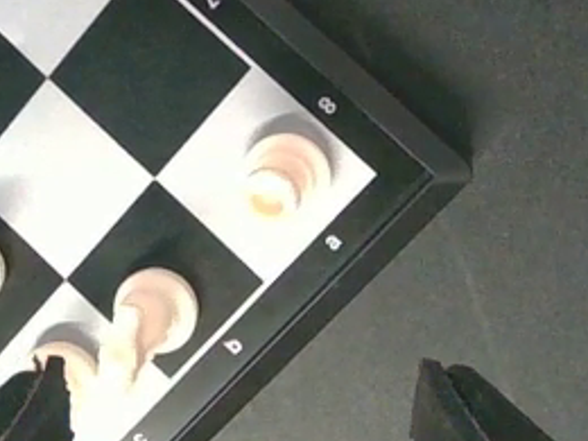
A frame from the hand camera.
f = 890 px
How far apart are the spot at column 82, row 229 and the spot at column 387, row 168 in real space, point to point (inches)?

3

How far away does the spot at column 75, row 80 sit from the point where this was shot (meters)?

0.18

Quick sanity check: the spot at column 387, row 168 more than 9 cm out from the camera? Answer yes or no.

yes

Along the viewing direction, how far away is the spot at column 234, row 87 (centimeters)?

18

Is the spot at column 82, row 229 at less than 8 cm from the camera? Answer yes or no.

no

